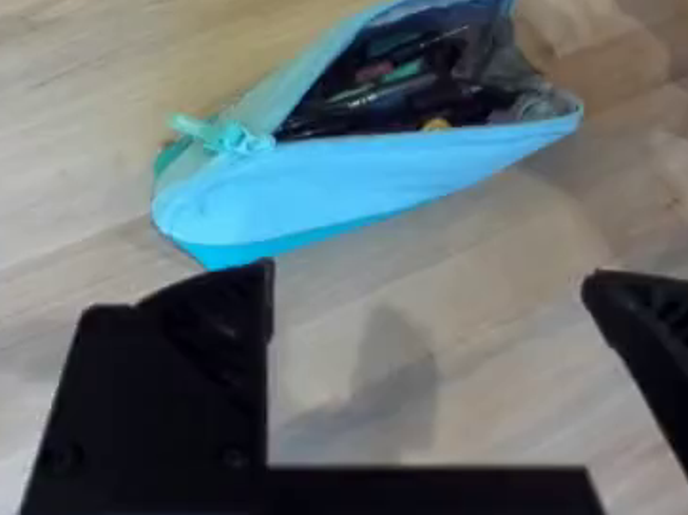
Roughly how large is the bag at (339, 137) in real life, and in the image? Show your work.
True span ~ 23.0 cm
Edge pixels: (158, 228), (518, 48)
Apparent span = sqrt((518 - 158)**2 + (228 - 48)**2) = 402 px
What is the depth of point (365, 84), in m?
0.391
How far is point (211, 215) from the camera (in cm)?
34.9
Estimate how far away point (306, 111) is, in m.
0.374
